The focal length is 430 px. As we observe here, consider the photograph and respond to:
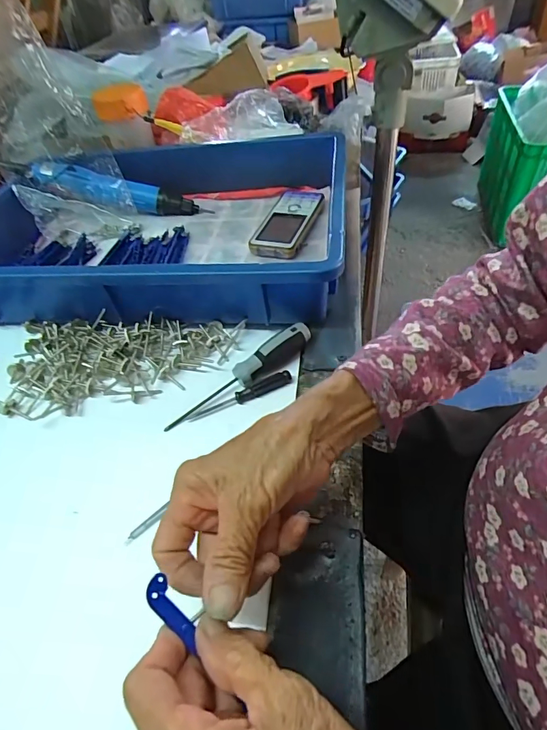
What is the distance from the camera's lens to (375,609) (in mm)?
832

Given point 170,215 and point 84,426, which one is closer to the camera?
point 84,426

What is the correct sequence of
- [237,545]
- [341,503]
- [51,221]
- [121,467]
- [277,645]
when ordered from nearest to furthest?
[237,545]
[277,645]
[341,503]
[121,467]
[51,221]

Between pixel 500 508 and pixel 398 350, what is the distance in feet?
0.368

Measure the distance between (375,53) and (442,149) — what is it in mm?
2139

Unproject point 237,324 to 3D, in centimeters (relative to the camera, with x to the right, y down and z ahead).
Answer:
(-3.6, -4.0, 42.3)

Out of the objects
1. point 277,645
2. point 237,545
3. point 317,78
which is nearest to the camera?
point 237,545

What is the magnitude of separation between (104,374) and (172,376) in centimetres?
6.3

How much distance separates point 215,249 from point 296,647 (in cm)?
42.1

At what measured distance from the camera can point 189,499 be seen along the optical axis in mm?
223

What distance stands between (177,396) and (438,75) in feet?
8.965

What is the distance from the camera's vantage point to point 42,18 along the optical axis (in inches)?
50.36

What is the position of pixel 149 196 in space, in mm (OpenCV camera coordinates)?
(-168, -228, 577)

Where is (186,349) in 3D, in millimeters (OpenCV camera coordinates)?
(-83, -15, 404)

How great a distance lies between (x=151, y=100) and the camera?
2.534ft

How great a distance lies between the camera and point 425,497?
0.359m

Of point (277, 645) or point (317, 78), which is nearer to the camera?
point (277, 645)

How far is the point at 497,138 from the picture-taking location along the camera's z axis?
69.00 inches

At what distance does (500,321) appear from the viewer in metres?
0.292

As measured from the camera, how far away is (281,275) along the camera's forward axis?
351 mm

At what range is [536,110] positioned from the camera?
5.606ft

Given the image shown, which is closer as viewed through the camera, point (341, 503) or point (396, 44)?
point (341, 503)

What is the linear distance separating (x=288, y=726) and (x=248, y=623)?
85 mm
